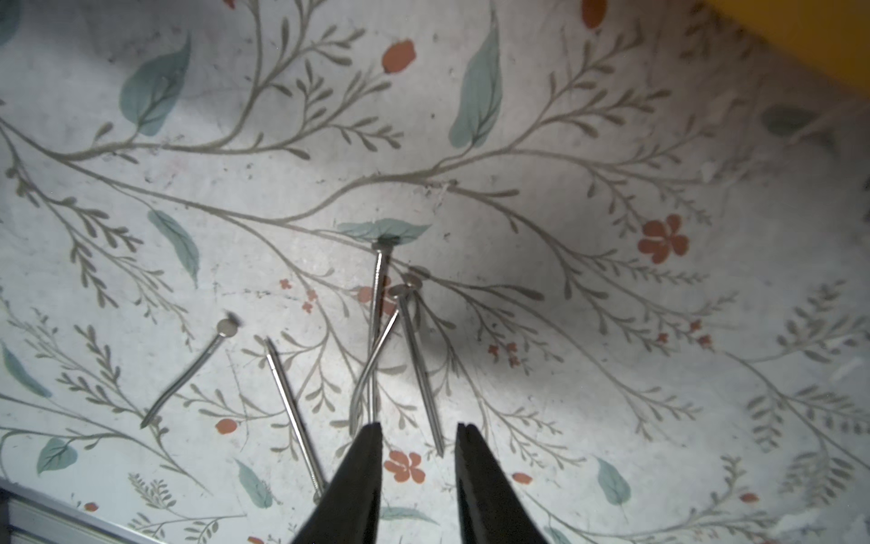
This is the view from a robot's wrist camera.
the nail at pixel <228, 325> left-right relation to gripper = left
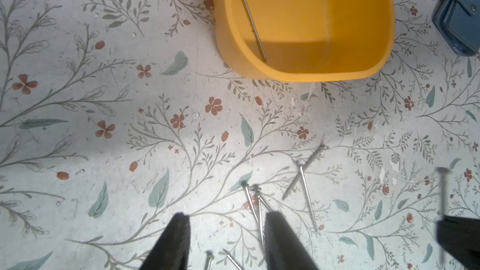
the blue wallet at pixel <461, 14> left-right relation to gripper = right
